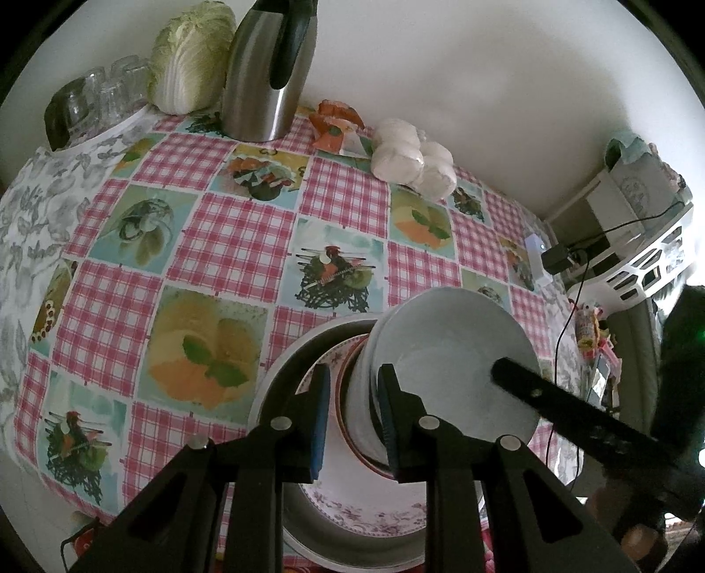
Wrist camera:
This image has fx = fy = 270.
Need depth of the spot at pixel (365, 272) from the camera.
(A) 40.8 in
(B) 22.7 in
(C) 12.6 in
C
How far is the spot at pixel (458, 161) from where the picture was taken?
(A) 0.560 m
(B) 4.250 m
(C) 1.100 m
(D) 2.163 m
A
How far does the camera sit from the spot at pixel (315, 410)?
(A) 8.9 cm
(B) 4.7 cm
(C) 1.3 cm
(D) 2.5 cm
A
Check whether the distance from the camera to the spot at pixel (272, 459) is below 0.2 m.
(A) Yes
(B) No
A
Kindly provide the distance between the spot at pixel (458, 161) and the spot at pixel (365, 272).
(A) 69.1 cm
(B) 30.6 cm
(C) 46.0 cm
C
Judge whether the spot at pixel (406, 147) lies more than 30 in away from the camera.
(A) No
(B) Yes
A
